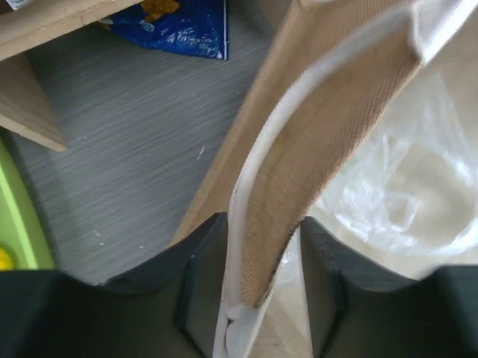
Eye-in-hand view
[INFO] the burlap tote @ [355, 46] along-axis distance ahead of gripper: 2.2 inches
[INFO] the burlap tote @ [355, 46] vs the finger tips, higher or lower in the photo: higher
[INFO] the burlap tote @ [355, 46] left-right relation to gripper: right
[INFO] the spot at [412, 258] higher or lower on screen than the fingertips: lower
